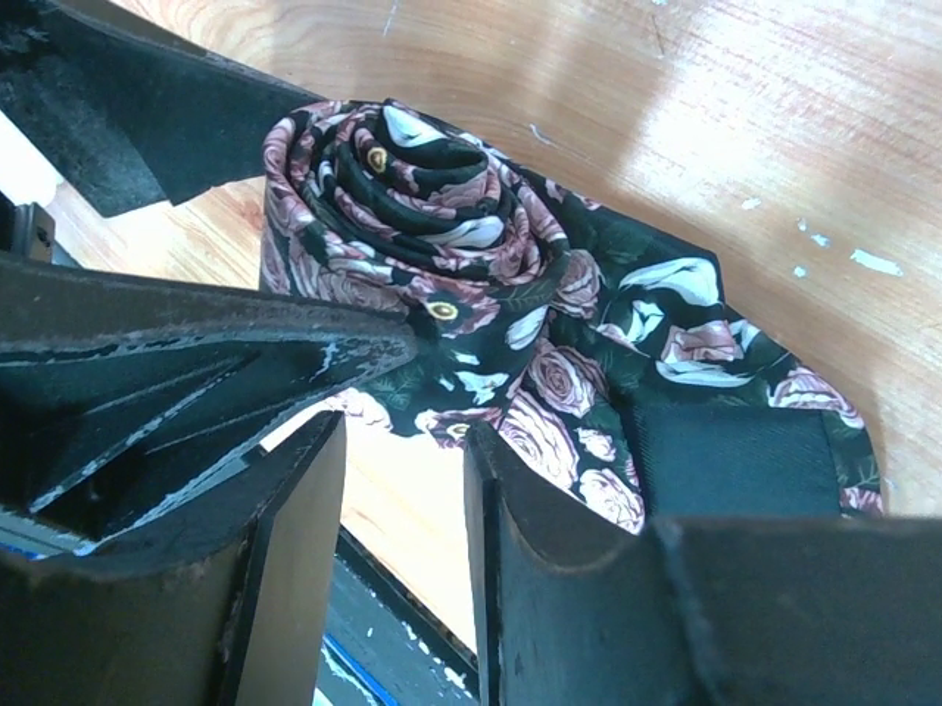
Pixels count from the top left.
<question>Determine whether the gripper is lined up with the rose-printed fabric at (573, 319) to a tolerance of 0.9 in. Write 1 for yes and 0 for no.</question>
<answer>0</answer>
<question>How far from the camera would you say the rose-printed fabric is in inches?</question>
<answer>Measured from the camera, the rose-printed fabric is 6.4 in away.</answer>
